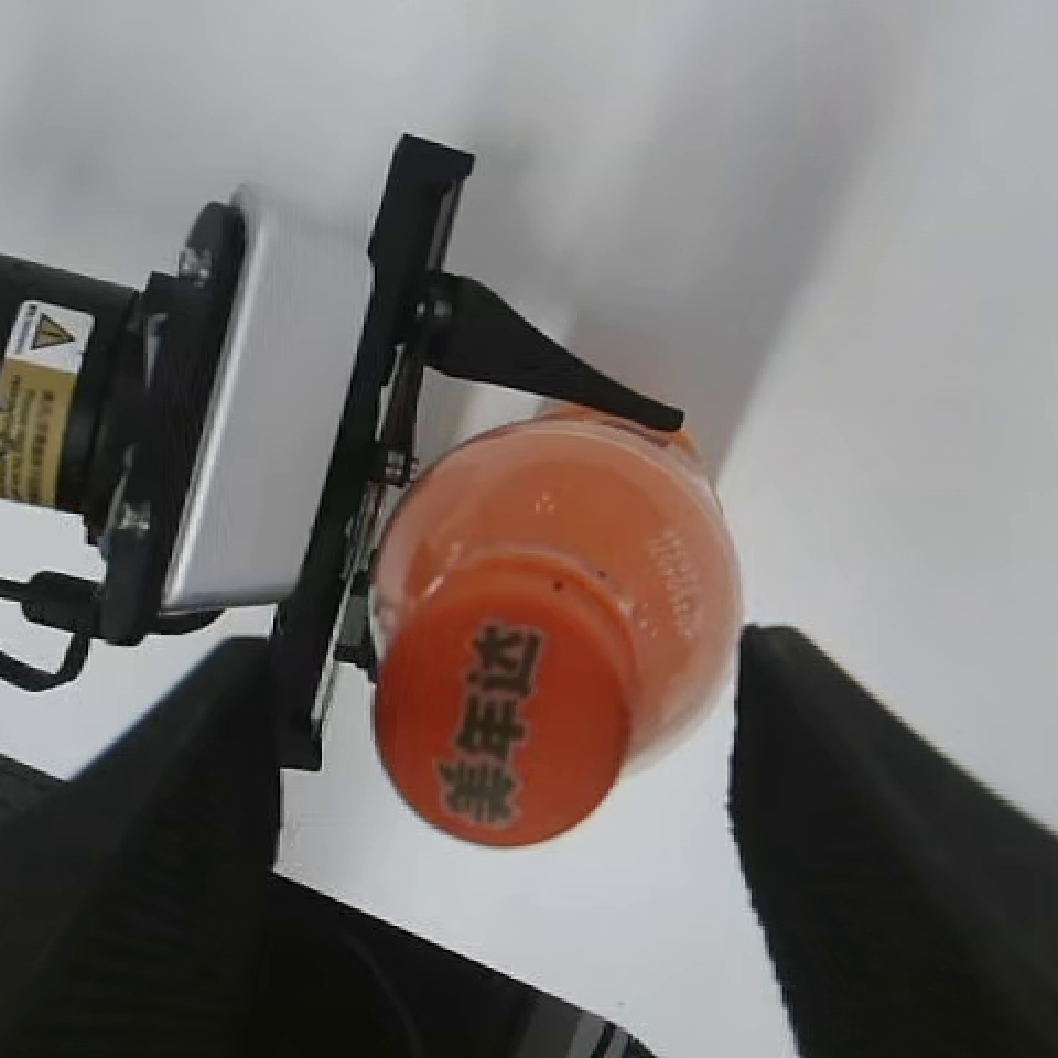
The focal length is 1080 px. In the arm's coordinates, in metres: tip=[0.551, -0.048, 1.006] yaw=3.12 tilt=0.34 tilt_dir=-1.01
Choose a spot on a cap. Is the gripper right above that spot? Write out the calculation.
Cap: at (505, 730)
Spot straight below the gripper: (508, 715)
Error right in the image: about 0.000 m
Error up in the image: about -0.001 m
Image right, in the arm's axes = (cos(yaw), sin(yaw)) = (cos(3.12), sin(3.12)) = (-1.000, 0.022)
Image up, in the arm's axes = (-sin(yaw), cos(yaw)) = (-0.022, -1.000)
Move = error right * image right + error up * image up = 0.000 * (-1.000, 0.022) + (-0.001) * (-0.022, -1.000) = (0.000, 0.001) m
New position = tip + move = (0.551, -0.048) + (0.000, 0.001) = (0.551, -0.047) m
Length of the move = sqrt(0.000^2 + 0.001^2) = 0.001 m
Lined up (within 0.02 m)? 0.001 < 0.02, so yes
